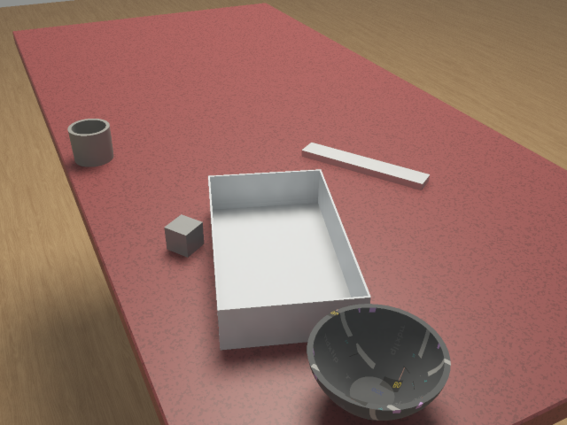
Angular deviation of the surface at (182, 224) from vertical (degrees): 90
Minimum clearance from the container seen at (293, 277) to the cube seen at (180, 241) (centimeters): 0.9
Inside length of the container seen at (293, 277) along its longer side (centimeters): 22.7
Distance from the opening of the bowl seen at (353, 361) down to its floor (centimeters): 4.9
